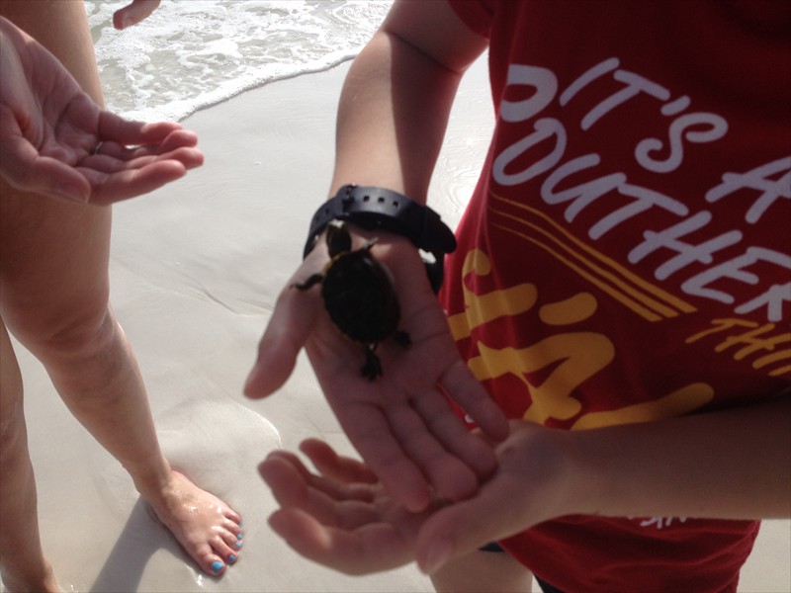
**Question:** In this picture, how far from the camera is the black wristwatch?
(A) 52.0 centimetres (B) 84.1 centimetres
**Answer:** A

**Question:** Find the distance between the surface at (x=709, y=426) and the camera.
(A) 88.7 centimetres (B) 163.8 centimetres (C) 48.0 centimetres
**Answer:** C

**Question:** Where along the depth axis is the turtle shell, counting from the camera?
(A) 91.6 centimetres (B) 24.0 centimetres (C) 46.9 centimetres (D) 12.3 centimetres
**Answer:** C

**Question:** What depth does the camera see the surface at (x=748, y=506) at?
(A) 47.7 centimetres (B) 29.2 centimetres
**Answer:** A

